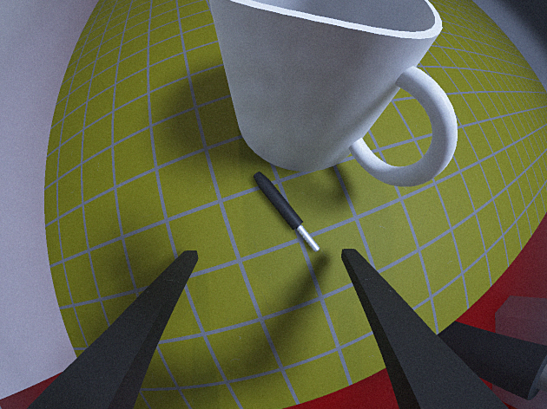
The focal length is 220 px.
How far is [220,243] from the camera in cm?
12.7

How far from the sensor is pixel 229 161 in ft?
0.451

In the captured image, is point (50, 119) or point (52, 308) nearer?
point (52, 308)

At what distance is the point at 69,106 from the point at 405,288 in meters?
0.352

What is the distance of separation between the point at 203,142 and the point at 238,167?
31mm

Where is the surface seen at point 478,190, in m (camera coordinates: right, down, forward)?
(0.181, -0.013, 0.137)

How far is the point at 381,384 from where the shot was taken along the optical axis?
652 mm

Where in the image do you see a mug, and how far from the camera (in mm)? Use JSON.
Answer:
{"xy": [331, 78], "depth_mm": 56}

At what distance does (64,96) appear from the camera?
0.510 ft

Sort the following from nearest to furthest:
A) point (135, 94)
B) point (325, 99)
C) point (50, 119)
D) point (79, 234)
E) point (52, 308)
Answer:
point (325, 99)
point (79, 234)
point (135, 94)
point (52, 308)
point (50, 119)

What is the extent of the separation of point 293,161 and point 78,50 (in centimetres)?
35.7

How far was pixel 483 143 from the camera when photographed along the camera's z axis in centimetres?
14.7

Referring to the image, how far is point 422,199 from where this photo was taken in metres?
0.134

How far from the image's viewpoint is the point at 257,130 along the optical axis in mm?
106

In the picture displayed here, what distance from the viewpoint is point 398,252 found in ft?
0.415

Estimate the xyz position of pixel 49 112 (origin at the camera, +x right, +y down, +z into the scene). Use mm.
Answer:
(-594, -245, 334)

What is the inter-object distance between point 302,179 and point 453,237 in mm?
126

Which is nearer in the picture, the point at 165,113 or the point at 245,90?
the point at 245,90

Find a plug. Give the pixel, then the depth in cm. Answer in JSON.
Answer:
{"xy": [284, 208], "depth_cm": 12.4}
